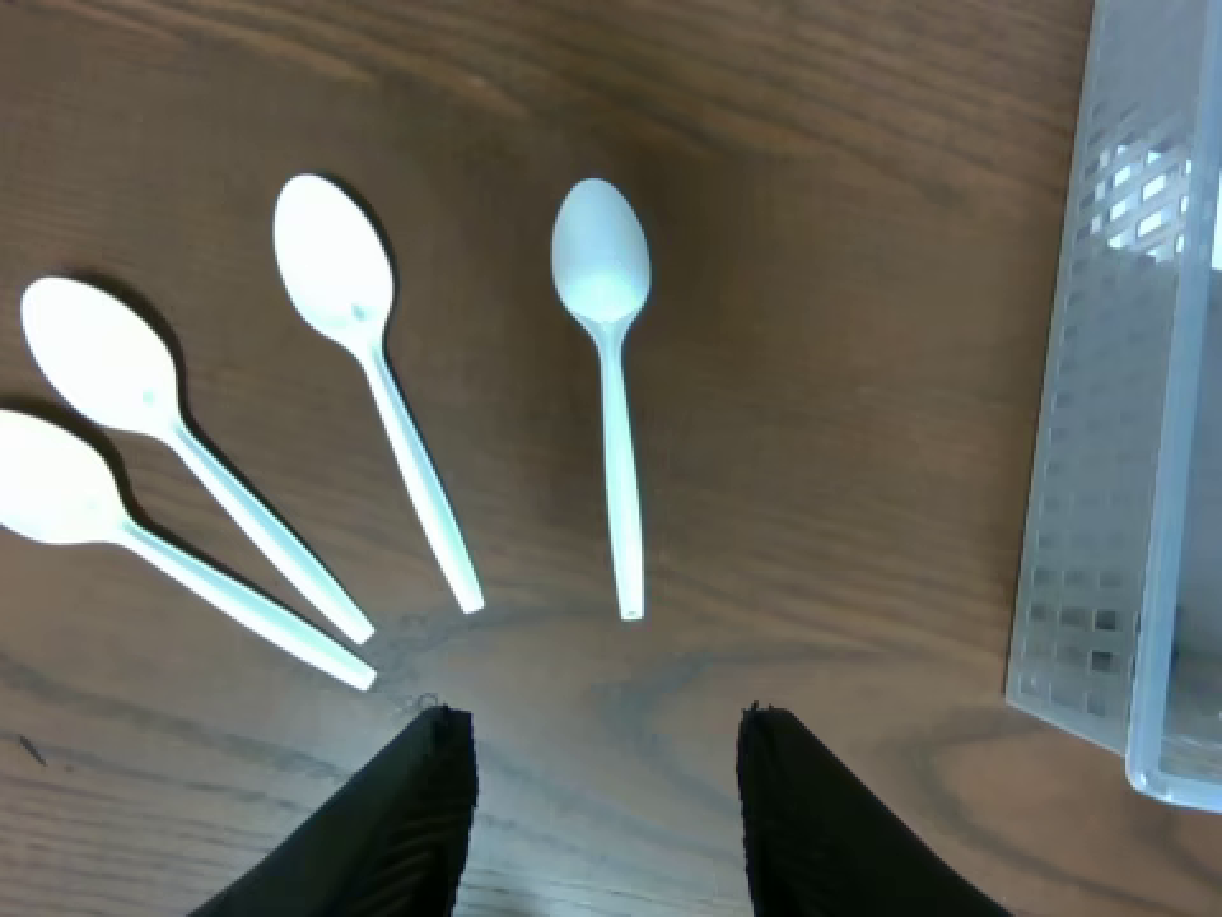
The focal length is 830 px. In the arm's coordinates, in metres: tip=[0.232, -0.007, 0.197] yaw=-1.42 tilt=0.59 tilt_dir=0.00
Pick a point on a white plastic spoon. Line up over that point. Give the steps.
White plastic spoon: at (100, 352)
Spot straight below the gripper: (537, 626)
Gap right in the image: about -0.157 m
Gap up in the image: about 0.096 m
Image right, in the arm's axes = (cos(yaw), sin(yaw)) = (cos(-1.42), sin(-1.42)) = (0.150, -0.989)
Image up, in the arm's axes = (-sin(yaw), cos(yaw)) = (0.989, 0.150)
Move = gap right * image right + gap up * image up = -0.157 * (0.150, -0.989) + 0.096 * (0.989, 0.150) = (0.071, 0.170) m
Target = tip + move = (0.232, -0.007) + (0.071, 0.170) = (0.303, 0.163) m
Distance to move = sqrt(0.071^2 + 0.170^2) = 0.184 m
Already lined up (within 0.02 m)? 0.184 >= 0.02, so no
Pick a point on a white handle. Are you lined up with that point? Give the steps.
White handle: at (271, 622)
Spot straight below the gripper: (537, 626)
Gap right in the image: about -0.095 m
Gap up in the image: about 0.001 m
Image right, in the arm's axes = (cos(yaw), sin(yaw)) = (cos(-1.42), sin(-1.42)) = (0.150, -0.989)
Image up, in the arm's axes = (-sin(yaw), cos(yaw)) = (0.989, 0.150)
Move = gap right * image right + gap up * image up = -0.095 * (0.150, -0.989) + 0.001 * (0.989, 0.150) = (-0.013, 0.094) m
Target = tip + move = (0.232, -0.007) + (-0.013, 0.094) = (0.219, 0.087) m
Distance to move = sqrt((-0.013)^2 + 0.094^2) = 0.095 m
Lined up (within 0.02 m)? 0.095 >= 0.02, so no
